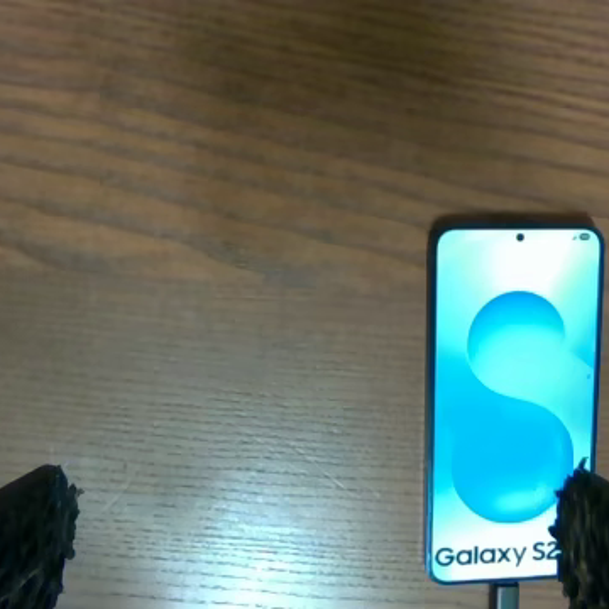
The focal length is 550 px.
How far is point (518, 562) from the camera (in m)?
0.239
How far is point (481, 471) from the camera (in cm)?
23.5
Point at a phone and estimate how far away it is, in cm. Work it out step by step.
Pixel: (513, 269)
Edges: (428, 401), (596, 403)
Apparent span = sqrt((596 - 428)**2 + (403 - 401)**2) = 168 px
Real span ~ 7.5 cm
Distance from the camera = focal length * real span / apparent span = 550 * 7.5 / 168 = 24.6 cm
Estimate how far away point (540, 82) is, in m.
0.232
